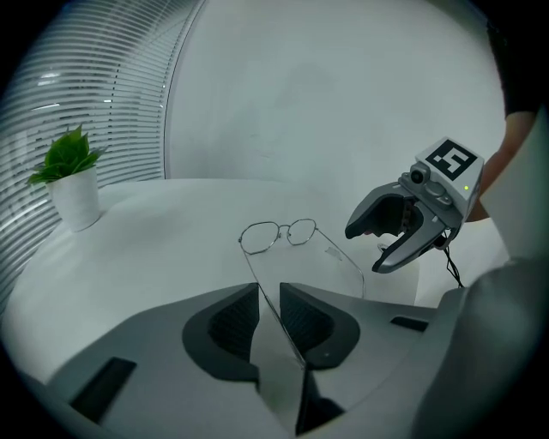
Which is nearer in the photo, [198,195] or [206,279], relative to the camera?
[206,279]

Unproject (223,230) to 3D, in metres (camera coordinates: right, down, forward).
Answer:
(-0.087, 0.018, 0.211)

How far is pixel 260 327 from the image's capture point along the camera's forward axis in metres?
0.097

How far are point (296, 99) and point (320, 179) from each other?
44.0 centimetres

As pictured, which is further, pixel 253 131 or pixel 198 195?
pixel 253 131

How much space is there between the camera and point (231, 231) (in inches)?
8.35

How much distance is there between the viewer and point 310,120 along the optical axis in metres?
0.543

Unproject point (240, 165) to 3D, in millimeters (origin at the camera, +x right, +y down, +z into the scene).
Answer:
(-208, -337, 750)

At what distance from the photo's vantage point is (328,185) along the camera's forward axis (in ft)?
2.141

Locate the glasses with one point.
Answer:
(273, 303)

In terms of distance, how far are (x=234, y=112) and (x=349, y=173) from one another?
72.9 centimetres

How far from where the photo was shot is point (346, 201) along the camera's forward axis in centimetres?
65.3

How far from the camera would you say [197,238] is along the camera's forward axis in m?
0.180

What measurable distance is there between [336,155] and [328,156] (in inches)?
1.73

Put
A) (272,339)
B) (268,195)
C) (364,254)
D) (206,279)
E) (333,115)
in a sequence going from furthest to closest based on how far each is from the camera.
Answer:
1. (333,115)
2. (268,195)
3. (364,254)
4. (206,279)
5. (272,339)

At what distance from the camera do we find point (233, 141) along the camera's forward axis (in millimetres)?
691

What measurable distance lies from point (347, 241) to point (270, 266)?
19.0 cm

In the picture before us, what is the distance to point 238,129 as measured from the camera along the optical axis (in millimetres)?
651
